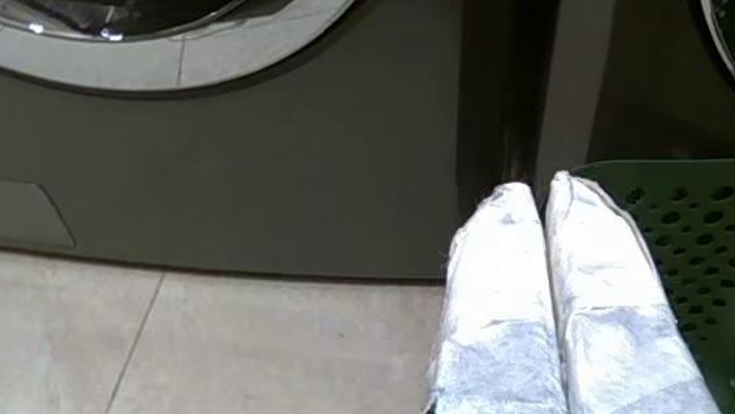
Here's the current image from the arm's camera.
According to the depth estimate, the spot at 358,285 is 1.03 metres from the camera.
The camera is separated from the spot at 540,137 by 0.80 metres.
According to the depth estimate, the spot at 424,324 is 0.99 metres from the camera.
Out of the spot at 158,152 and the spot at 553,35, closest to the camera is the spot at 553,35.
